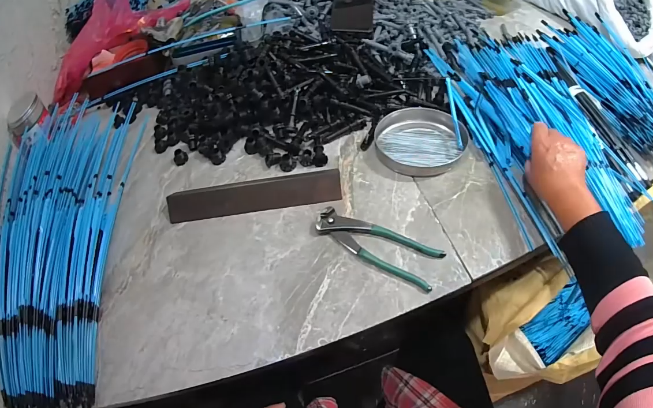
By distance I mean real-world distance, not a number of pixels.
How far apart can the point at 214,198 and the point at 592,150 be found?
569 millimetres

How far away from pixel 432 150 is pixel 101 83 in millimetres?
702

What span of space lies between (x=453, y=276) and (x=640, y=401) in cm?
26.5

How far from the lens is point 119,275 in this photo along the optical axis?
425 millimetres

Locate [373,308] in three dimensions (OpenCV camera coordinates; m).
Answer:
(0.050, 0.118, 0.388)

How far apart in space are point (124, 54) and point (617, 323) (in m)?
0.915

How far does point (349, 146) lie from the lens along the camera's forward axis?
517 millimetres

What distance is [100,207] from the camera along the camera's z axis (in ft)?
1.447

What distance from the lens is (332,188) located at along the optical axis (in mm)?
460

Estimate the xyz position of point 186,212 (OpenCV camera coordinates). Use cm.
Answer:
(-19.2, 1.3, 45.7)

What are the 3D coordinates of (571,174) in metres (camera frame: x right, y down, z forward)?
(0.296, -0.036, 0.358)

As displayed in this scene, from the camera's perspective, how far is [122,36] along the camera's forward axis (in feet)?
2.147

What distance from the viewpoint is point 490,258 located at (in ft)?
1.339

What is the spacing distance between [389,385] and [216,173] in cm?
47.6

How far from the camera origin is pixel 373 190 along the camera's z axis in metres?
0.474

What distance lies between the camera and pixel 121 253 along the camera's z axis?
1.442 ft

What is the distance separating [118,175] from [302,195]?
31.2 cm

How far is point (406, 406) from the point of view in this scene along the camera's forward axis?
531 millimetres
